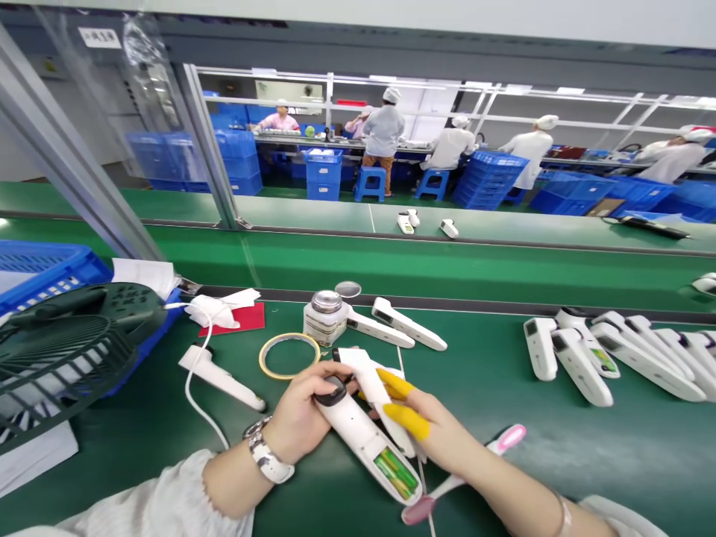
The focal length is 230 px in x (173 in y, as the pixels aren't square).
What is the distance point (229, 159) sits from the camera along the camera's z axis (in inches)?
98.96

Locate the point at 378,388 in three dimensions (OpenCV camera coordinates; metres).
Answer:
(0.022, 0.178, 0.261)

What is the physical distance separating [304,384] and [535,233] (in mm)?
975

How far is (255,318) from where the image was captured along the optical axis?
0.398m

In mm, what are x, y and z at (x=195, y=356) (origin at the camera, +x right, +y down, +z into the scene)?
(-221, 157, 297)

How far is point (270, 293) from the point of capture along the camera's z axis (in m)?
0.456

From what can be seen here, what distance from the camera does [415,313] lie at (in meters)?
0.491

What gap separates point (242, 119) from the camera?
3523mm

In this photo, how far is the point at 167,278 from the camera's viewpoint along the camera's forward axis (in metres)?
0.364

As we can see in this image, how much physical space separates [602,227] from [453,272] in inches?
34.77

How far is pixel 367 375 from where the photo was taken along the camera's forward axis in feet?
0.875

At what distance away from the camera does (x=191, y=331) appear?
0.361 metres

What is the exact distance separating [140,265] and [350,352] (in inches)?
15.36

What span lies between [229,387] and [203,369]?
4.9 cm

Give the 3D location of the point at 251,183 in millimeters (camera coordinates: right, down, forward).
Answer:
(-1355, -1439, 2878)

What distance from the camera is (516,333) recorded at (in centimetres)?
45.7
